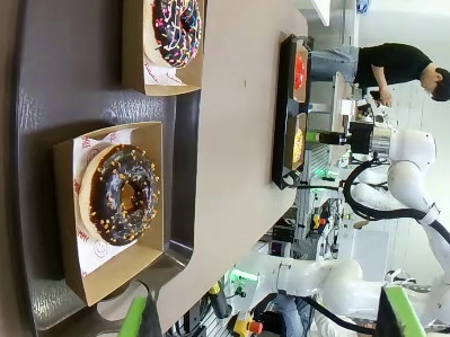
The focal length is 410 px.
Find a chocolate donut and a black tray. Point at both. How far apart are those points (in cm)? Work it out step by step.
Chocolate donut: pixel (120, 187), depth ≈ 33.9 cm
Black tray: pixel (69, 94), depth ≈ 31.1 cm
Offset across the image ≈ 8.7 cm
Depth offset = 33.9 − 31.1 = 2.8 cm
Distance = √(offset across the image² + depth offset²) = √(8.7² + 2.8²) = 9.1 cm
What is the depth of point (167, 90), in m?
0.42
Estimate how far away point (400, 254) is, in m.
4.09
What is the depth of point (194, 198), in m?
0.52
